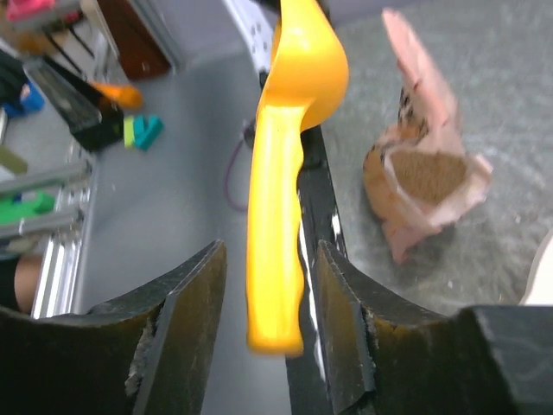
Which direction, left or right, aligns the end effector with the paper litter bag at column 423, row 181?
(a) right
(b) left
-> a
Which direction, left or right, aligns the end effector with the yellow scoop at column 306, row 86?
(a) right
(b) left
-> a
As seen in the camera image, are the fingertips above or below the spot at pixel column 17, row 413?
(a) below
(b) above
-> b
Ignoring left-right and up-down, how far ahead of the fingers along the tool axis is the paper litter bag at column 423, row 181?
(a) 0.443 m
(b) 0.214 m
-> b
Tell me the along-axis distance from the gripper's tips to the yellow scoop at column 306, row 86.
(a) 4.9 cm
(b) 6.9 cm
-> b
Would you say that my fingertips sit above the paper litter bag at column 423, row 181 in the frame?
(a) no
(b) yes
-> a
